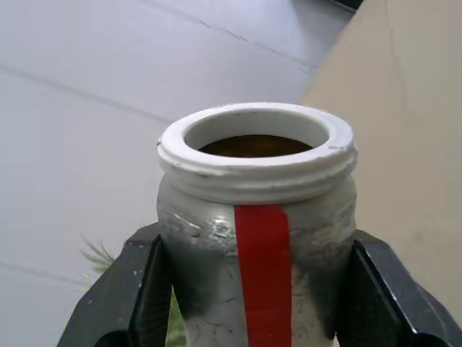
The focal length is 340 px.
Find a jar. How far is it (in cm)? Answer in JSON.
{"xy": [256, 248], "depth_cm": 6.3}
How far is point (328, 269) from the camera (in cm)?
7.0
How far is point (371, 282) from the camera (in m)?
0.068
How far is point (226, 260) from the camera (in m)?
0.066
